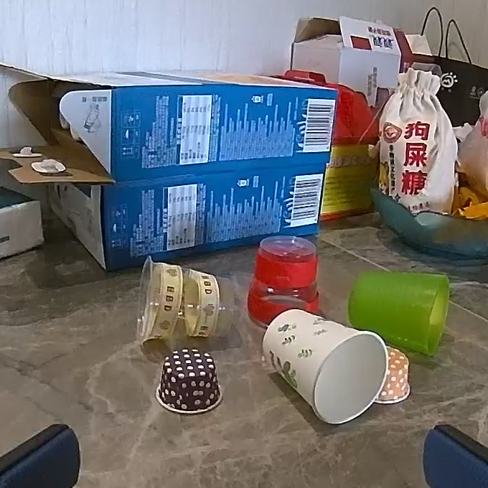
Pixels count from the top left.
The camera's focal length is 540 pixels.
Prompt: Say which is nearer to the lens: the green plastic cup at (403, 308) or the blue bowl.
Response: The green plastic cup

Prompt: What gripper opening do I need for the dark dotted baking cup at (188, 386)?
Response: 4.2 cm

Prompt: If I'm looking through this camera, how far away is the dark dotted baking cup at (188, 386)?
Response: 38.2 cm

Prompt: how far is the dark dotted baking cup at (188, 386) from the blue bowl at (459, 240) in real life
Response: 42.6 cm

